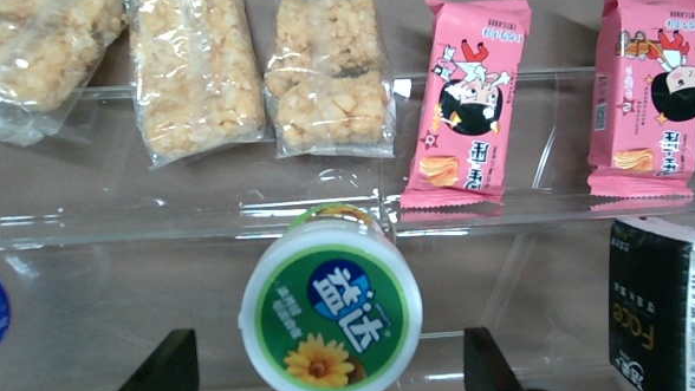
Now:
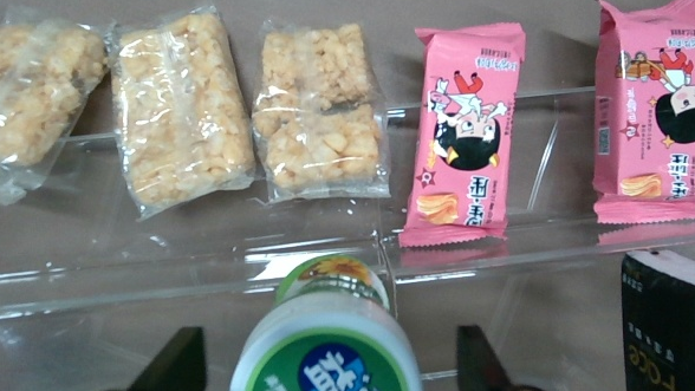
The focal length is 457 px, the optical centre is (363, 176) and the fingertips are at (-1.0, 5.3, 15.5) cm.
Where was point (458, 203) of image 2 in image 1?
[458, 167]
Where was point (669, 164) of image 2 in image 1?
[661, 141]
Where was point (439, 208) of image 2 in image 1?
[440, 170]
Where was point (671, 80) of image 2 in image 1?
[668, 60]
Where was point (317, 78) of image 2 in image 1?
[329, 43]
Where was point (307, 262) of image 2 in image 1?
[313, 209]
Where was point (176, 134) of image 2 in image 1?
[191, 88]
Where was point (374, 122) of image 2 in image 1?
[381, 86]
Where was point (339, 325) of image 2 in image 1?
[347, 243]
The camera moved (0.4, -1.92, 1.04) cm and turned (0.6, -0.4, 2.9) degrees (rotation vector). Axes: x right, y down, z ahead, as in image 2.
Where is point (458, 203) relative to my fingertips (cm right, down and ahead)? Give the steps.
In image 1: (458, 167)
Lens distortion: small
Without the rotation = (458, 167) rotated by (-0.6, 0.4, -2.9) degrees = (461, 167)
Disparity in y = 167 - 203 = -36 px
Pixels from centre = 167 - 176 = -9 px
Depth = (focal length · move down - pixels from centre · move ahead) / disparity = (457 · (-1.92) - (-9) · 1.04) / (-36) = (-877.44 - (-9.36)) / (-36) = -868.08 / (-36) = 24.1 cm
Right of the camera = (x - centre x) · depth / focal length = (458 - 363) · 24.1 / 457 = 5.0 cm
Down from the camera = (y - centre y) · depth / focal length = (203 - 176) · 24.1 / 457 = 1.4 cm
From the fingertips = (right, down, depth) - fingertips = (5.0, 1.4, 24.1) - (-1.0, 5.3, 15.5) = (6.0, -3.9, 8.6) cm
Between the fingers? no
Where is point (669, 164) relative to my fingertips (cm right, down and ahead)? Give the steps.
In image 1: (661, 141)
Lens distortion: small
Without the rotation = (661, 141) rotated by (-0.6, 0.4, -2.9) degrees = (663, 130)
Disparity in y = 130 - 164 = -34 px
Pixels from centre = 130 - 176 = -46 px
Depth = (focal length · move down - pixels from centre · move ahead) / disparity = (457 · (-1.92) - (-46) · 1.04) / (-34) = (-877.44 - (-47.84)) / (-34) = -829.6 / (-34) = 24.4 cm
Right of the camera ≈ 16.6 cm
Down from the camera ≈ -0.7 cm
From the fingertips = (right, down, depth) - fingertips = (16.6, -0.7, 24.4) - (-1.0, 5.3, 15.5) = (17.6, -6.0, 8.9) cm
Between the fingers? no
